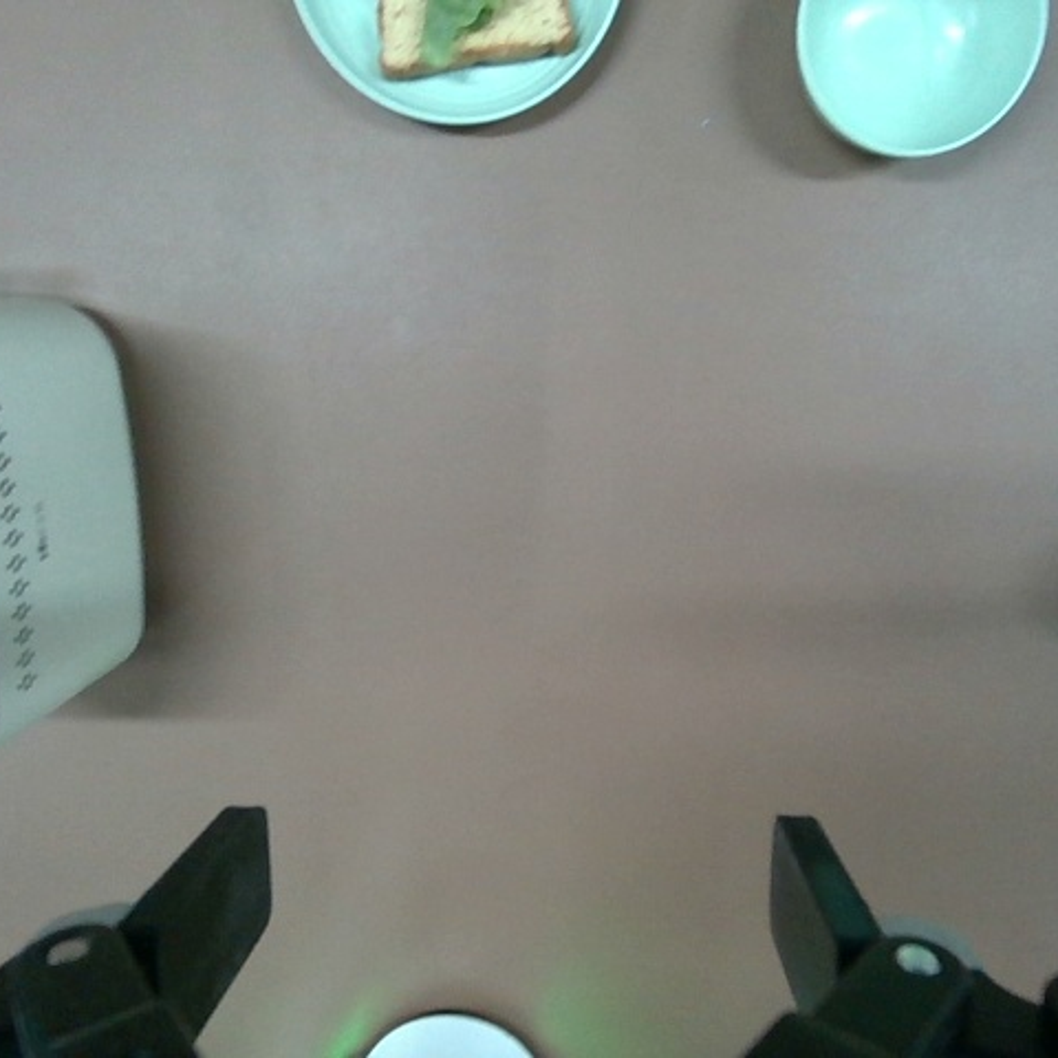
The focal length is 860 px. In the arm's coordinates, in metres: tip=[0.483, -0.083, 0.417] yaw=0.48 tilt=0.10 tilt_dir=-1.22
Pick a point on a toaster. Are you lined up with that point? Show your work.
Toaster: pixel (3, 541)
Spot straight below the gripper: (568, 516)
Offset right in the image ≈ -0.285 m
Offset up in the image ≈ 0.015 m, ignoring height (the point only appears below the landing spot because of the viewpoint)
Image right, in the arm's axes = (cos(yaw), sin(yaw)) = (cos(0.48), sin(0.48)) = (0.887, 0.462)
Image up, in the arm's axes = (-sin(yaw), cos(yaw)) = (-0.462, 0.887)
Move = offset right × image right + offset up × image up = -0.285 × (0.887, 0.462) + 0.015 × (-0.462, 0.887) = (-0.260, -0.118) m
Target = tip + move = (0.483, -0.083) + (-0.260, -0.118) = (0.223, -0.201) m
Length of the move = √((-0.260)² + (-0.118)²) = 0.286 m
Lined up (within 0.02 m)? 0.286 ≥ 0.02, so no
